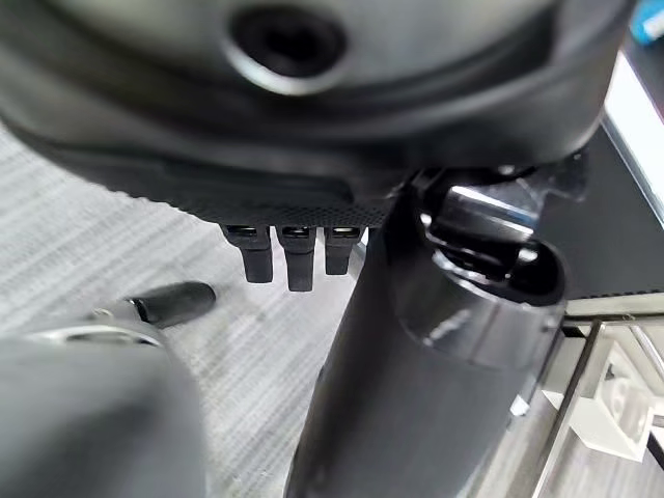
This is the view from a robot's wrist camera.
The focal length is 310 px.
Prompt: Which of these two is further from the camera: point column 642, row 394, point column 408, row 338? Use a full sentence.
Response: Of point column 642, row 394 and point column 408, row 338, the more remote from the camera is point column 642, row 394.

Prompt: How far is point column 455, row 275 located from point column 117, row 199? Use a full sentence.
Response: The Euclidean distance from point column 455, row 275 to point column 117, row 199 measures 64.9 centimeters.

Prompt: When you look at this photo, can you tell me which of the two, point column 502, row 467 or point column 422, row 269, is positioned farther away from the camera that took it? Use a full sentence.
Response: In terms of distance to the camera, between point column 502, row 467 and point column 422, row 269 the larger belongs to point column 502, row 467.

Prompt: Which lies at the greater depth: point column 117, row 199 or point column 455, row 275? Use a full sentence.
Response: When point column 117, row 199 and point column 455, row 275 are compared by camera distance, the farther is point column 117, row 199.

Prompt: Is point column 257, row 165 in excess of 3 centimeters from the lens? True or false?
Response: True.

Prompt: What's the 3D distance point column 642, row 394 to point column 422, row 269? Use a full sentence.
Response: As the crow flies, point column 642, row 394 to point column 422, row 269 is 118.0 centimeters.

